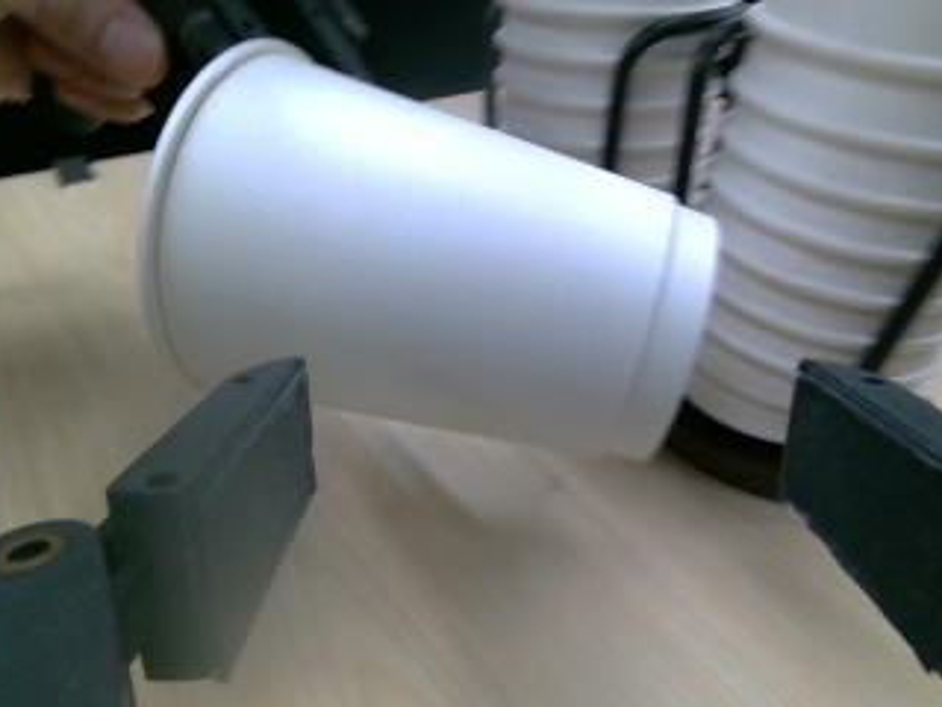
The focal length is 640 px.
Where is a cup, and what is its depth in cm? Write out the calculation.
Pixel: (431, 278)
Endpoints: (151, 176), (685, 386)
Apparent span = √((685 - 151)² + (386 - 176)²) = 574 px
Real span ≈ 12.0 cm
Depth = focal length × real span / apparent span = 640 × 12.0 / 574 = 13.4 cm
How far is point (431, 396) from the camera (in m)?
0.14
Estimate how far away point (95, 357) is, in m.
0.26
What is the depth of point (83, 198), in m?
0.39
